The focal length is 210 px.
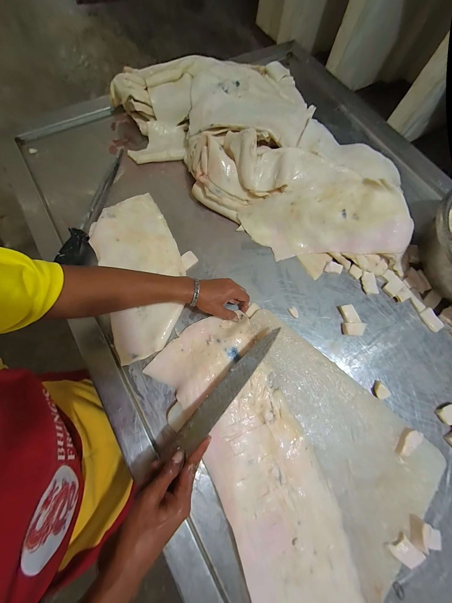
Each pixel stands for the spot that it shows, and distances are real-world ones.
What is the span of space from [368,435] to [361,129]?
0.855 m

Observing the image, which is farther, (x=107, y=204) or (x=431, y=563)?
(x=107, y=204)

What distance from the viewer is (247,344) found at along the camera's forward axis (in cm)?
42.7

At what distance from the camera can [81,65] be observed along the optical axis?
1621 millimetres

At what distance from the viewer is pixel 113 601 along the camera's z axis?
0.223 m

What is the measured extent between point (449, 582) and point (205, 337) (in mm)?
568

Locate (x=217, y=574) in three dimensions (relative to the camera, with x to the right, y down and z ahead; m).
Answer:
(-0.014, 0.443, 0.339)

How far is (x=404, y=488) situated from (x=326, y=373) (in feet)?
0.707

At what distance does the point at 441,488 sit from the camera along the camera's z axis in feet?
1.255

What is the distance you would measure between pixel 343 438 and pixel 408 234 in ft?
1.468

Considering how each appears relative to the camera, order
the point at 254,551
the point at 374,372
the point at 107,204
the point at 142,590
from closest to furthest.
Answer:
1. the point at 254,551
2. the point at 374,372
3. the point at 107,204
4. the point at 142,590

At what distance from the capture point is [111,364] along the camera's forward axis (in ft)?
1.380

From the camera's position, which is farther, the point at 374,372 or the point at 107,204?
the point at 107,204

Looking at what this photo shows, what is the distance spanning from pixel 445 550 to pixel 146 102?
1.121 meters

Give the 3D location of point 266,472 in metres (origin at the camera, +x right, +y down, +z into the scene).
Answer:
(0.069, 0.293, 0.359)

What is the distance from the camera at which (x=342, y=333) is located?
0.464 meters

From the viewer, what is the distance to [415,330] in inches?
18.44

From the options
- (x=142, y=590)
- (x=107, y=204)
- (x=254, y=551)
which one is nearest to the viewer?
(x=254, y=551)

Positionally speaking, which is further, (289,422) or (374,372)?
(374,372)

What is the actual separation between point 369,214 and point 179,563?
73.1cm

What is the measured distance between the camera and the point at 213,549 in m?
0.350

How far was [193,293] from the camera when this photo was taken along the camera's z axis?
0.383 metres

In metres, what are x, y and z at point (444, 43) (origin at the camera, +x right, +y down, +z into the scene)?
(1.052, -1.244, 1.010)
